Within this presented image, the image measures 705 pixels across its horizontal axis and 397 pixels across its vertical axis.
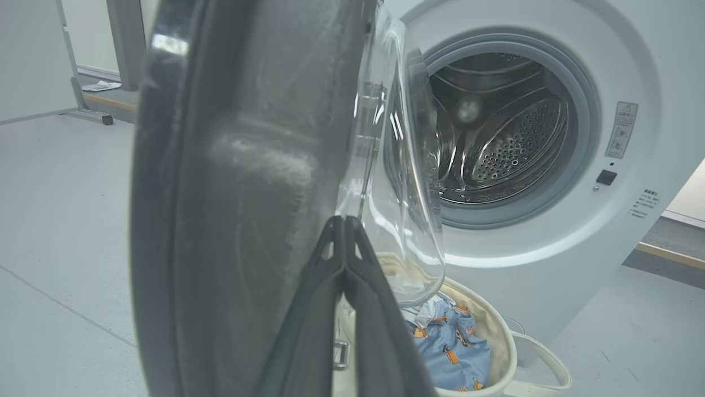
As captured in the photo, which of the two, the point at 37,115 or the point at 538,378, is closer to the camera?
the point at 538,378

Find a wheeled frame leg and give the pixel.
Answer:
(107, 118)

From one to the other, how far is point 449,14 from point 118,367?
2.715 ft

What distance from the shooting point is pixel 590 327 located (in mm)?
794

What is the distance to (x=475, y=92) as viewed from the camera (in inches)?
17.45

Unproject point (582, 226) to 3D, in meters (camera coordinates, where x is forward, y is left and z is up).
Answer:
(0.472, -0.393, -0.049)

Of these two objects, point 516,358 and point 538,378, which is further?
point 538,378

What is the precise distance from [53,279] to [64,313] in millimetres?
125

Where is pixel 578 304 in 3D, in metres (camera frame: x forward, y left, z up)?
(0.523, -0.429, -0.202)

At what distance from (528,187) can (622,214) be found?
0.141 meters

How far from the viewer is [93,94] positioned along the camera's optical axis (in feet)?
4.882

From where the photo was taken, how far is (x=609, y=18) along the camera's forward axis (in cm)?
33.9

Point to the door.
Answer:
[245, 194]

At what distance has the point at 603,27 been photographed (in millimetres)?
348

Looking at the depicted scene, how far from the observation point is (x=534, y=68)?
397 mm

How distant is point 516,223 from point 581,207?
0.340 ft

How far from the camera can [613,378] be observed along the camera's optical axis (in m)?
0.662

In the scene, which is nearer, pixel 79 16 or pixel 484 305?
pixel 484 305

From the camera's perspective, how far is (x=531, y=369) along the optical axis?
0.641 m
